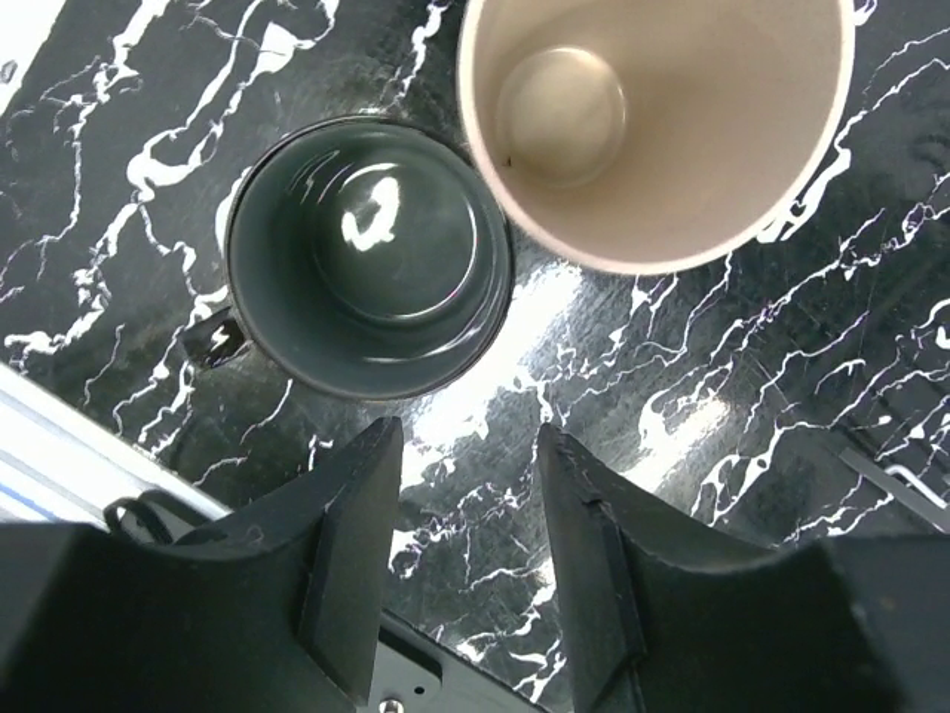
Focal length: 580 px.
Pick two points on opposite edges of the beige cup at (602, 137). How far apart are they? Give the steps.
True span ≈ 8.3 cm
Endpoints: (468, 137), (831, 137)
Apparent span = 831 - 468 = 363 px
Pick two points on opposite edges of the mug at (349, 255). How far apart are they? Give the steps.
True span ≈ 8.8 cm
Endpoints: (227, 230), (511, 288)
Apparent span = √((511 - 227)² + (288 - 230)²) = 290 px
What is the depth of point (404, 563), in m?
0.317
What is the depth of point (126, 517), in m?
0.297
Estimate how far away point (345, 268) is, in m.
0.264
